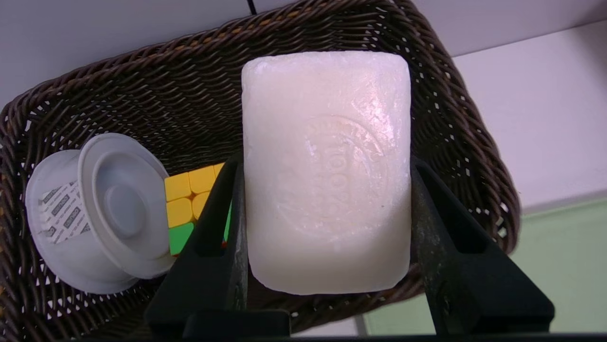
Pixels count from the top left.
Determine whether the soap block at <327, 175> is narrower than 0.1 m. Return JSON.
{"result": true}

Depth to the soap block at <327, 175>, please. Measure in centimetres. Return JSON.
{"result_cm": 10.8}

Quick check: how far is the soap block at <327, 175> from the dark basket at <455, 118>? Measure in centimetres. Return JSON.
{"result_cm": 11.3}

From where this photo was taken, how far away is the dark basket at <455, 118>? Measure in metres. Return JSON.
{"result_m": 0.180}

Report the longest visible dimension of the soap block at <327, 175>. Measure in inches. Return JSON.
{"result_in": 3.5}

